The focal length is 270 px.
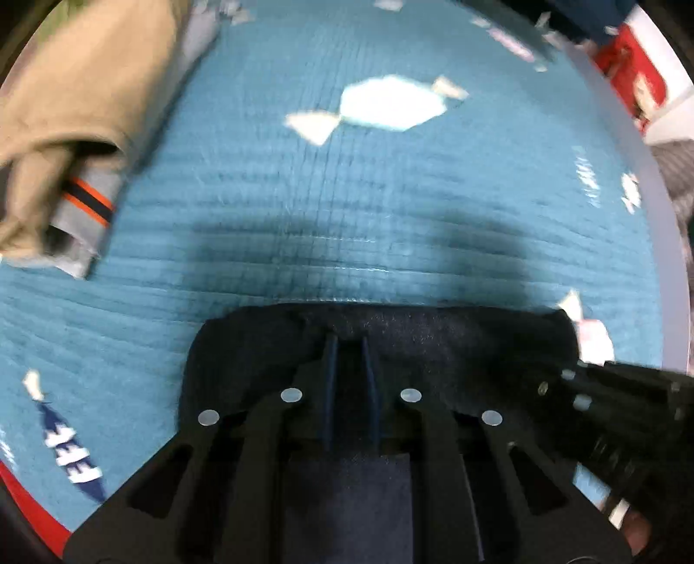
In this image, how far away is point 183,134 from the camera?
151mm

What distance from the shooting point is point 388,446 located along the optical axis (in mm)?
66

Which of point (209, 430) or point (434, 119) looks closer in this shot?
point (209, 430)

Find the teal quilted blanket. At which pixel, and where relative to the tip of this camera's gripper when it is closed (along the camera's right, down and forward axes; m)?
(347,195), offset (-0.001, -0.087, 0.025)

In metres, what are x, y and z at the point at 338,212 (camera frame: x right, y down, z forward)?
(-0.007, -0.041, 0.153)

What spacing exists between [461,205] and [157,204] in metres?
0.208

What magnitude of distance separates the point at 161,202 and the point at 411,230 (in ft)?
0.548

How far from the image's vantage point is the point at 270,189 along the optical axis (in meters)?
0.151

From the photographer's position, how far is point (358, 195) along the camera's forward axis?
0.514 ft

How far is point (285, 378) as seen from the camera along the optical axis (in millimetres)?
113

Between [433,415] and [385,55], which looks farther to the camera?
[385,55]

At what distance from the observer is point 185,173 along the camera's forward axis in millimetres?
147

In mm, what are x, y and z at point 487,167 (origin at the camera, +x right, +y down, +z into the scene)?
(109, -91, 176)

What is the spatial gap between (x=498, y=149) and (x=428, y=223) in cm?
11.4

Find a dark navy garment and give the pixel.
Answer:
(456,342)

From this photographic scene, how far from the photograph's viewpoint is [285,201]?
0.150 meters

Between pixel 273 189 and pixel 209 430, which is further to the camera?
pixel 273 189

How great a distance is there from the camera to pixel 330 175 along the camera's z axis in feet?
0.515

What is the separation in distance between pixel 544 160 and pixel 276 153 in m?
0.249
